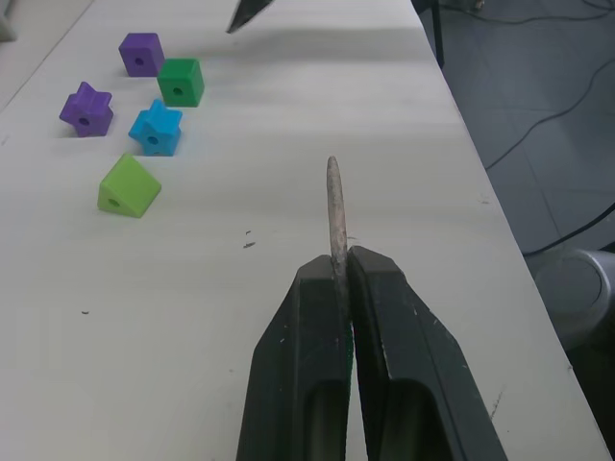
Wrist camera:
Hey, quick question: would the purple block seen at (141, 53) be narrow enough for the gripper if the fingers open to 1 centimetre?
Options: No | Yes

No

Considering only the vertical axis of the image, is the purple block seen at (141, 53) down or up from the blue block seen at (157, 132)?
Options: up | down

up

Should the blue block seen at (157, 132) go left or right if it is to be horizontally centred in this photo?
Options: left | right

right

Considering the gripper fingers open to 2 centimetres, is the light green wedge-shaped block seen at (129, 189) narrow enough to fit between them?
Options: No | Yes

No

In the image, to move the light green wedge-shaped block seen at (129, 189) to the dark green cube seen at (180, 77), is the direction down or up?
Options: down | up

up

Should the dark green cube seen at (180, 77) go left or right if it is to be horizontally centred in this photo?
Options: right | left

right

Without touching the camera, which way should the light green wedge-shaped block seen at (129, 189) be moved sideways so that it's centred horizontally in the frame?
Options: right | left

right

